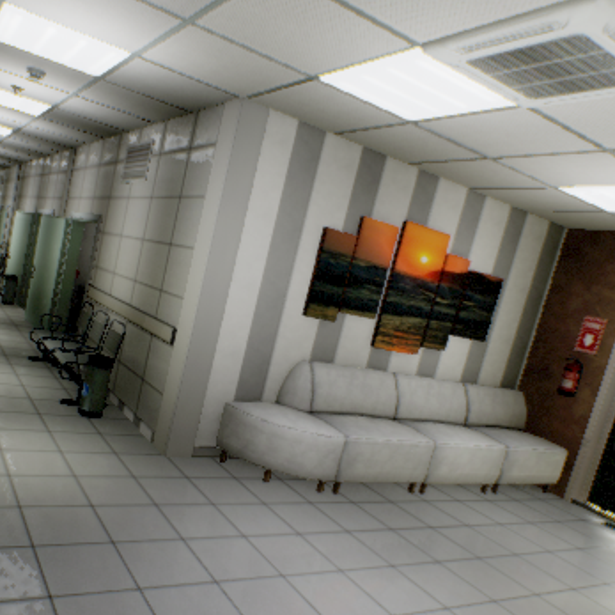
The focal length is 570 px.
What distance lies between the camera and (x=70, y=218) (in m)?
9.17

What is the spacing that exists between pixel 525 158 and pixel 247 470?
3.68 m

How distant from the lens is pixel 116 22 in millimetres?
3835

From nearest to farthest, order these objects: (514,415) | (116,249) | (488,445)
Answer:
(488,445)
(116,249)
(514,415)

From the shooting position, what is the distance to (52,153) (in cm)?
1091

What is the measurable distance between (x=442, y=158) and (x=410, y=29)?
2.60 meters

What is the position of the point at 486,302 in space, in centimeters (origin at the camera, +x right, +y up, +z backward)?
(209, 2, -736)

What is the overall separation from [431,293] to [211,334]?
2769mm

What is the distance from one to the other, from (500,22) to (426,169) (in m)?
3.29

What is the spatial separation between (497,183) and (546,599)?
3.95 m

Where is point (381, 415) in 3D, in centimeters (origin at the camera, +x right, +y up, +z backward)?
(76, -121, -636)

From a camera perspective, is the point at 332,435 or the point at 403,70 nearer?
the point at 403,70

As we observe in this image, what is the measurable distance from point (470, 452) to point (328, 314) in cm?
218

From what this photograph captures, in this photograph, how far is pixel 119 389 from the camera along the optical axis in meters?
6.34

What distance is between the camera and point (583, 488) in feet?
24.5

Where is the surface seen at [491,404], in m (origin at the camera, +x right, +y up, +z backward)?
(2.24, -1.27, -7.56)

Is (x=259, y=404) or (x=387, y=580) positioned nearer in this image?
(x=387, y=580)

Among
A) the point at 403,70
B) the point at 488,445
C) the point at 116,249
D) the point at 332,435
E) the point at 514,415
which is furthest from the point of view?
the point at 514,415

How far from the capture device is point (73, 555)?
10.1 ft

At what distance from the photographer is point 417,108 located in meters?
4.52

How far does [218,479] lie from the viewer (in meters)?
4.92

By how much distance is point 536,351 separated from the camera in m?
8.11

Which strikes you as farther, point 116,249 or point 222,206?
point 116,249
